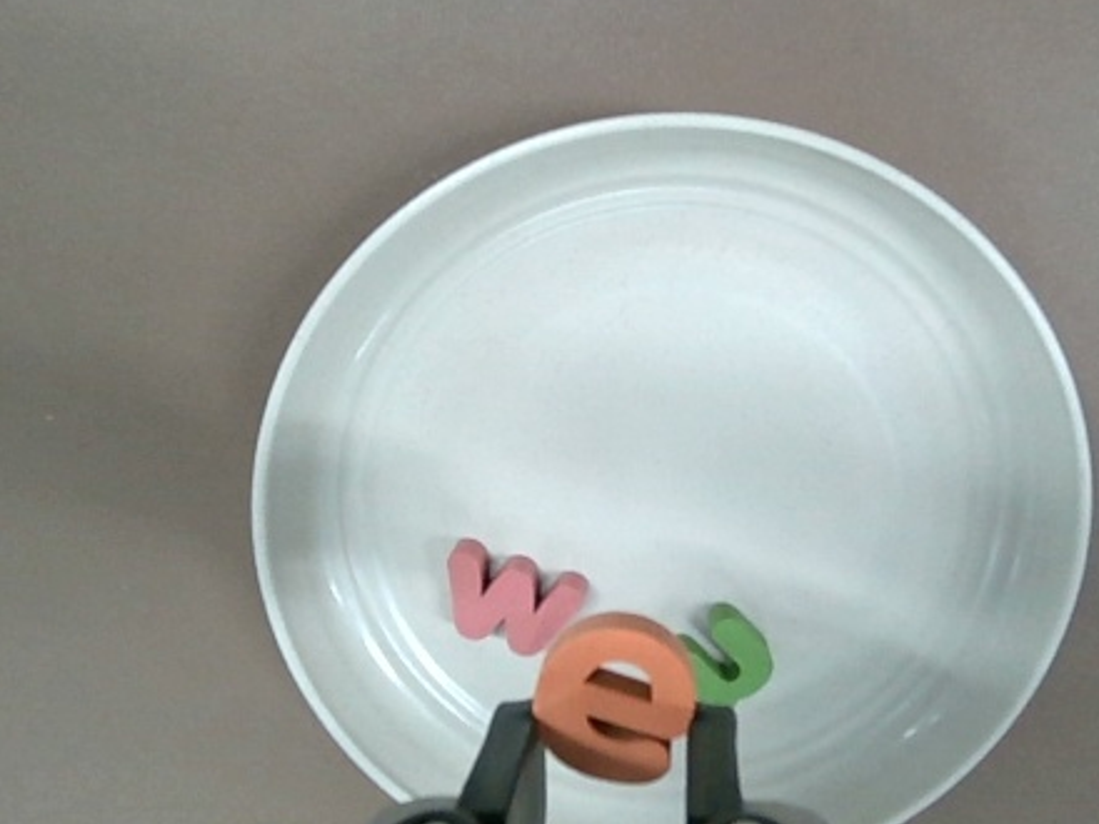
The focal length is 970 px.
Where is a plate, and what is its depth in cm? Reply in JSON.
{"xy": [695, 360], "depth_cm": 23.8}
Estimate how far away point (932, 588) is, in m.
0.255
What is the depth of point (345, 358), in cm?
22.2
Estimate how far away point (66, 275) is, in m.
0.232
